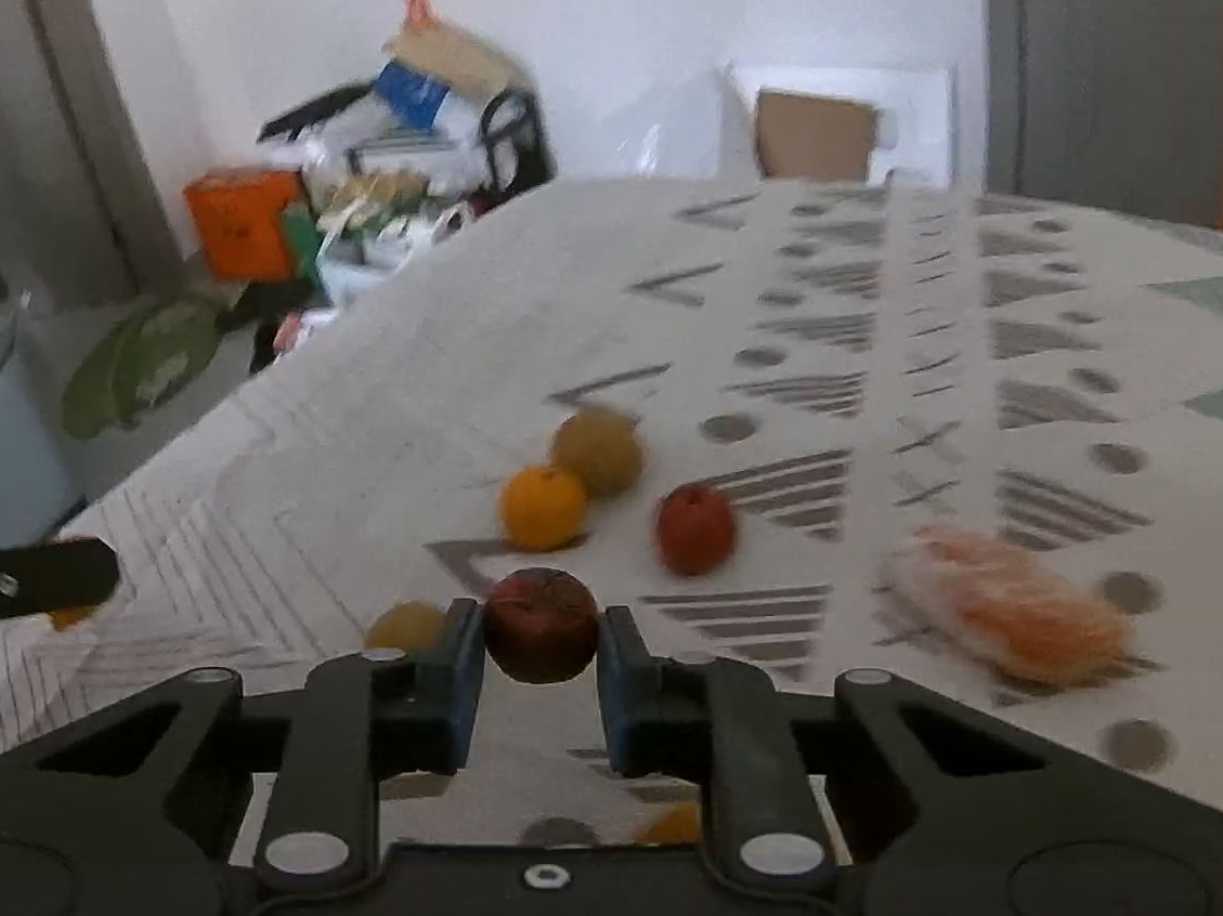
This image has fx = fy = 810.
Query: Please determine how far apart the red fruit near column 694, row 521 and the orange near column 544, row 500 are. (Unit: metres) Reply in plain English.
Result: 0.044 metres or so.
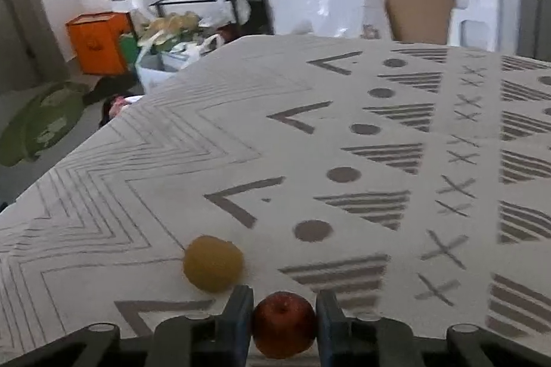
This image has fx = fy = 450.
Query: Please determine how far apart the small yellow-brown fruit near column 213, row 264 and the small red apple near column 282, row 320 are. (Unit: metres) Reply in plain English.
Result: 0.089 metres or so.
